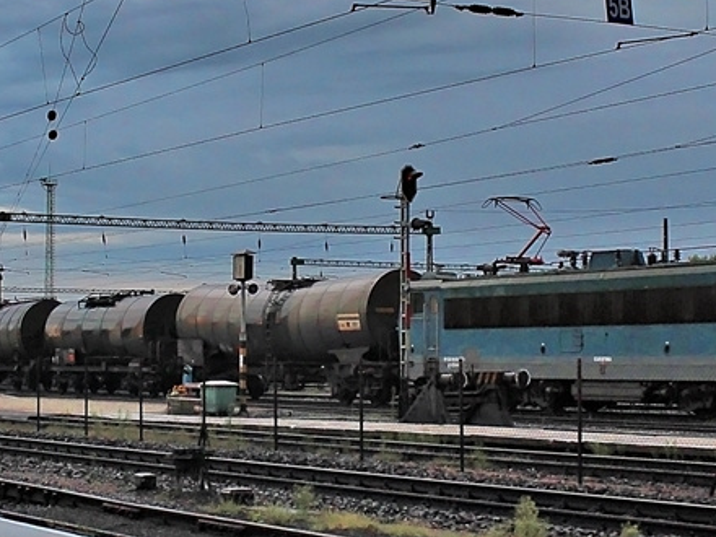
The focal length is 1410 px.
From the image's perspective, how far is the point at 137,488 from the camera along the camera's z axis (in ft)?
63.8

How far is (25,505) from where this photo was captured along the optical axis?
60.6 feet

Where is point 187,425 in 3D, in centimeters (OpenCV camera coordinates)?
(-392, 362, 3223)

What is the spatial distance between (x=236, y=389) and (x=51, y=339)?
46.5ft

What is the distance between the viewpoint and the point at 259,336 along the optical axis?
44.7 meters

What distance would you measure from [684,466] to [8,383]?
132 ft

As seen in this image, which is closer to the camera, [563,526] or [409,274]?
[563,526]

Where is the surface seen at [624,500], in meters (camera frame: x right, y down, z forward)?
(3.18, 2.79, 17.17)

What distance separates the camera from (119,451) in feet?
83.4

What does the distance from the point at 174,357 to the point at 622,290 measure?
64.5 feet

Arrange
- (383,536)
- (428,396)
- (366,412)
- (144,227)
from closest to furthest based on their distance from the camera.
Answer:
(383,536)
(428,396)
(366,412)
(144,227)

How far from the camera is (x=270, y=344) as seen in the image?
44147 millimetres

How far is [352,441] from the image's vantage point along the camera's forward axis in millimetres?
27053

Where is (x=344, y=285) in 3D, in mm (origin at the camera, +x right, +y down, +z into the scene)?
(-421, 509, 41338)

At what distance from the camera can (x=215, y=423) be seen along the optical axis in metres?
33.1

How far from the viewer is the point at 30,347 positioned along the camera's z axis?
53.3 meters

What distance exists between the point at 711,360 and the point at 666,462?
1016cm

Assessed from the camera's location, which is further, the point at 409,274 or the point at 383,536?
the point at 409,274

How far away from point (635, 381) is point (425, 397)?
4821 mm

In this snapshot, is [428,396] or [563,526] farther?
[428,396]

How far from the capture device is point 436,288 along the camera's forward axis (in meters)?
38.3

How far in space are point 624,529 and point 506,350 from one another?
20.9 meters

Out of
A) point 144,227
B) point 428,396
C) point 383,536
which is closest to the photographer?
point 383,536
